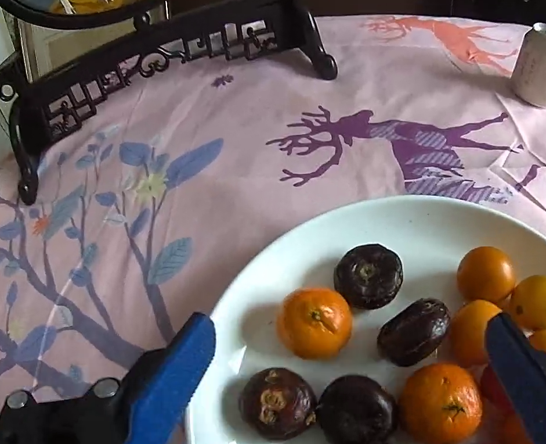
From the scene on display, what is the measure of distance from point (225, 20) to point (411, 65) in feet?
0.747

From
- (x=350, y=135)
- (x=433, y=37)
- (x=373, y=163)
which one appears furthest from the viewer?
(x=433, y=37)

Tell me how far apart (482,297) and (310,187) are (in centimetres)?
15.2

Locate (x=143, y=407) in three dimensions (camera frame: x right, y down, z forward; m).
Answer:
(-0.033, 0.043, 0.074)

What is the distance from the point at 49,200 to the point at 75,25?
0.596 feet

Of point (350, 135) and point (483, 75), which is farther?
point (483, 75)

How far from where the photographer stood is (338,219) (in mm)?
217

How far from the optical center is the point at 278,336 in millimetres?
188

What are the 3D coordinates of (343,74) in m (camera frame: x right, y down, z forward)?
(0.075, -0.169, 0.378)

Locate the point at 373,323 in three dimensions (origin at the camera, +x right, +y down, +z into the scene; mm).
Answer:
(58, 61, 200)

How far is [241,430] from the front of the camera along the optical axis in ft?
0.553

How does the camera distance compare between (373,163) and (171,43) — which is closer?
(373,163)

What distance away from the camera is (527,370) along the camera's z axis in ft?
0.235

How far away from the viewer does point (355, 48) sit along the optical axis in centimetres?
41.4

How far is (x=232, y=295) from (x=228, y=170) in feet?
0.439

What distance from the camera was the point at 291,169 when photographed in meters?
0.289

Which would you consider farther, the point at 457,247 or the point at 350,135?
the point at 350,135

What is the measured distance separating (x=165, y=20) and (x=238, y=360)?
0.343 m

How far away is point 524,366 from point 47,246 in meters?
0.359

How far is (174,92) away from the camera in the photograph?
39.9cm

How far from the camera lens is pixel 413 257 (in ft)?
0.710

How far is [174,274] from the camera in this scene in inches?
9.85

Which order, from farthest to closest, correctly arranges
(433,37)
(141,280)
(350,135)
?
(433,37) → (350,135) → (141,280)
